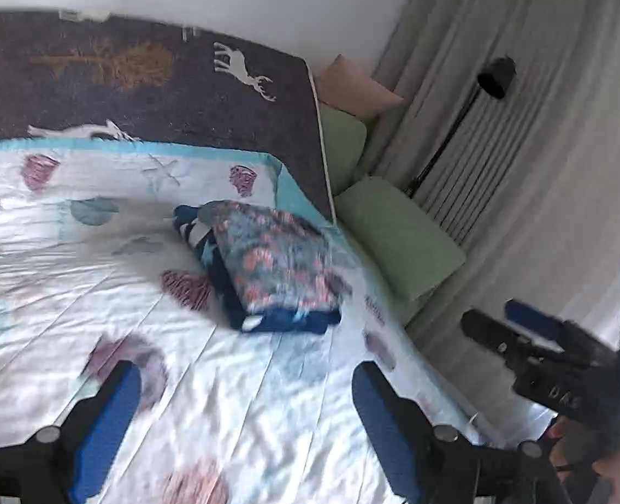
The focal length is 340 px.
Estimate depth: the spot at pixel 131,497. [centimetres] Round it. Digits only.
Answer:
23
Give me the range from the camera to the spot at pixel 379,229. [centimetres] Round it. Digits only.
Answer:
123
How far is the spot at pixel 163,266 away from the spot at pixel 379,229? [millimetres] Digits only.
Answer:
864
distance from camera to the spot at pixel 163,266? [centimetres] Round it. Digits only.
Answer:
54
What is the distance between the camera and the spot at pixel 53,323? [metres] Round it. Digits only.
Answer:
0.33
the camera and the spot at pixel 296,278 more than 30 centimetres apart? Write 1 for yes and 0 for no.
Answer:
1
